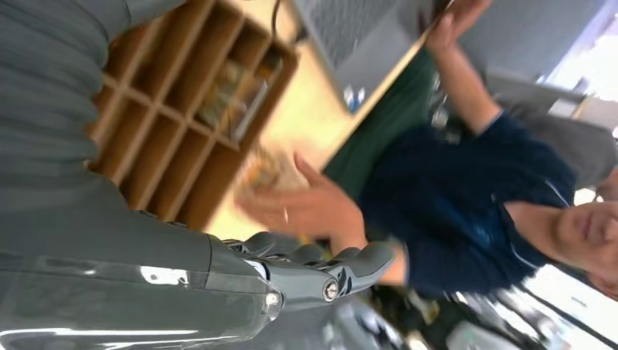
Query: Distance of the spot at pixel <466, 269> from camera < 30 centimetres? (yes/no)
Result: No.
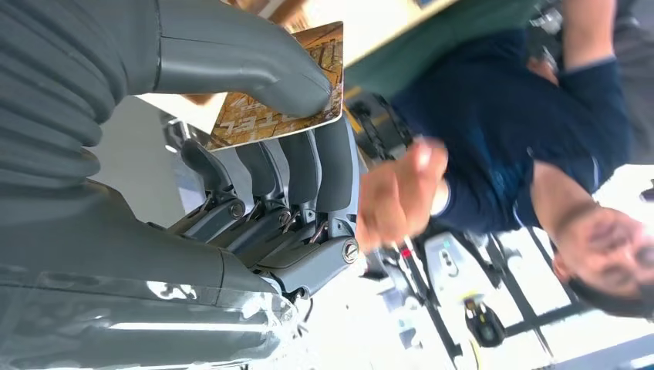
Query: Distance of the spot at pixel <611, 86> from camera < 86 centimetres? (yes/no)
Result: Yes.
